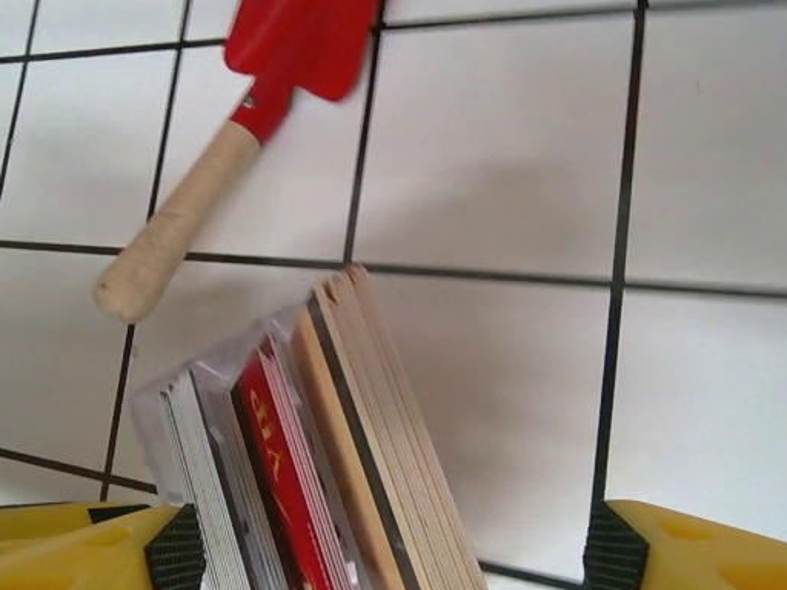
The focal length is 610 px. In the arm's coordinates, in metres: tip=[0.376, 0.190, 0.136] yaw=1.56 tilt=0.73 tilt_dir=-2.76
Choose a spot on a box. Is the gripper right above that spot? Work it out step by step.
Box: at (177, 394)
Spot straight below the gripper: (507, 481)
Error right in the image ≈ -0.093 m
Error up in the image ≈ 0.030 m
Image right, in the arm's axes = (cos(yaw), sin(yaw)) = (cos(1.56), sin(1.56)) = (0.011, 1.000)
Image up, in the arm's axes = (-sin(yaw), cos(yaw)) = (-1.000, 0.011)
Move = error right · image right + error up · image up = -0.093 · (0.011, 1.000) + 0.030 · (-1.000, 0.011) = (-0.031, -0.093) m
New position = tip + move = (0.376, 0.190) + (-0.031, -0.093) = (0.345, 0.097) m
Length of the move = √((-0.031)² + (-0.093)²) = 0.098 m
Lined up (within 0.02 m)? 0.098 ≥ 0.02, so no
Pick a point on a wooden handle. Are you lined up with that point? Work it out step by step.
Wooden handle: at (180, 226)
Spot straight below the gripper: (507, 481)
Error right in the image ≈ -0.113 m
Error up in the image ≈ 0.095 m
Image right, in the arm's axes = (cos(yaw), sin(yaw)) = (cos(1.56), sin(1.56)) = (0.011, 1.000)
Image up, in the arm's axes = (-sin(yaw), cos(yaw)) = (-1.000, 0.011)
Move = error right · image right + error up · image up = -0.113 · (0.011, 1.000) + 0.095 · (-1.000, 0.011) = (-0.096, -0.112) m
New position = tip + move = (0.376, 0.190) + (-0.096, -0.112) = (0.280, 0.078) m
Length of the move = √((-0.096)² + (-0.112)²) = 0.148 m
Lined up (within 0.02 m)? 0.148 ≥ 0.02, so no
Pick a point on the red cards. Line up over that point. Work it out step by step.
Red cards: at (280, 506)
Spot straight below the gripper: (507, 481)
Error right in the image ≈ -0.060 m
Error up in the image ≈ -0.004 m
Image right, in the arm's axes = (cos(yaw), sin(yaw)) = (cos(1.56), sin(1.56)) = (0.011, 1.000)
Image up, in the arm's axes = (-sin(yaw), cos(yaw)) = (-1.000, 0.011)
Move = error right · image right + error up · image up = -0.060 · (0.011, 1.000) + (-0.004) · (-1.000, 0.011) = (0.003, -0.060) m
New position = tip + move = (0.376, 0.190) + (0.003, -0.060) = (0.379, 0.130) m
Length of the move = √(0.003² + (-0.060)²) = 0.060 m
Lined up before moving (within 0.02 m)? 0.060 ≥ 0.02, so no
